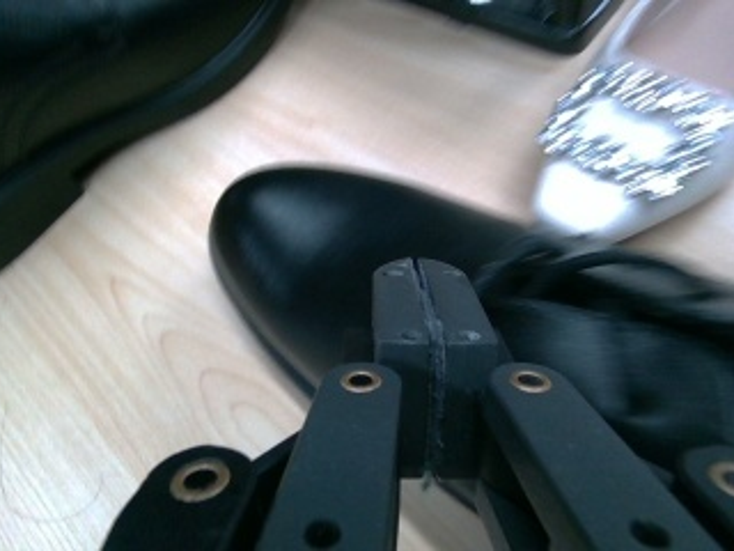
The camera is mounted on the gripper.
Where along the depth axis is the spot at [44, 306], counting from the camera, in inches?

9.8

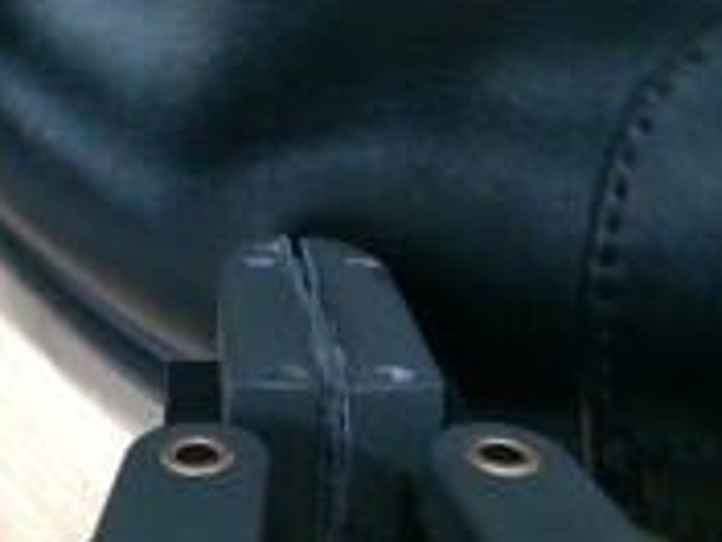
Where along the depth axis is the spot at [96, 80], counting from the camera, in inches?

4.9

